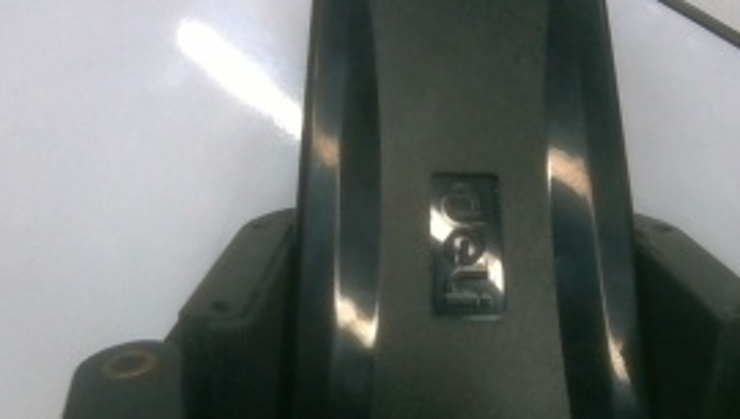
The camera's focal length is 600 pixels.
Prompt: Which of these two is further from the camera: the eraser near (459, 160), the spot at (37, 329)?
Response: spot at (37, 329)

Prompt: camera to the spot at (587, 365) longer than camera to the glossy board near (69, 132)?
Response: No

Prompt: Give me the depth of the spot at (401, 105). [cm] Number only.
Response: 8.1

Prompt: How much distance lies between the eraser near (459, 160) and the glossy board near (69, 132), point to point (cm)? Number only.
Response: 9.1

Prompt: Along the viewing direction, how far away is the spot at (45, 412) (cm)? Number only.
Response: 11.0

Prompt: dist the spot at (58, 223) to the spot at (587, 365) (cm)? Number only.
Response: 10.4

